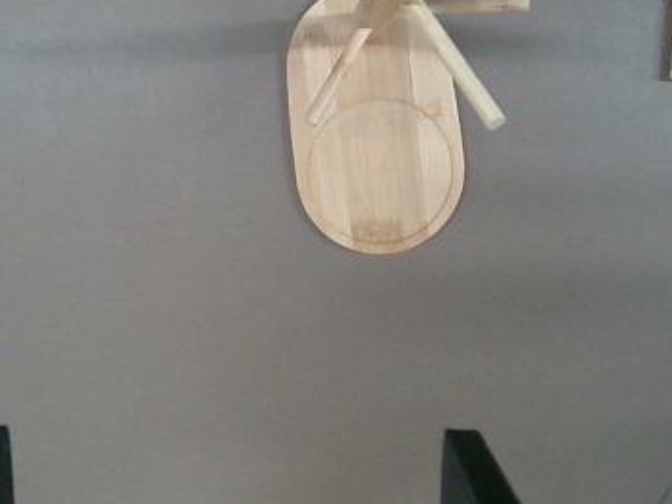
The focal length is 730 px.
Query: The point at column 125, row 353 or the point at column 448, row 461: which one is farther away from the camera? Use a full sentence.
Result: Depth comparison of the point at column 125, row 353 and the point at column 448, row 461: the farther is the point at column 125, row 353.
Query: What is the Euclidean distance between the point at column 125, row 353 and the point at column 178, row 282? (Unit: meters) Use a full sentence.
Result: The distance from the point at column 125, row 353 to the point at column 178, row 282 is 0.079 m.
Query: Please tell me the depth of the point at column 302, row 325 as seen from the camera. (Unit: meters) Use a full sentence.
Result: From the look of it, the point at column 302, row 325 is 0.630 m from the camera.
